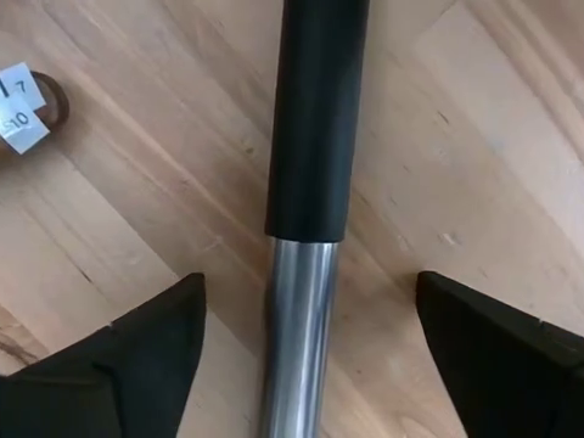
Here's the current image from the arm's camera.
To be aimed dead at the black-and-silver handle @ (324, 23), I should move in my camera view up.
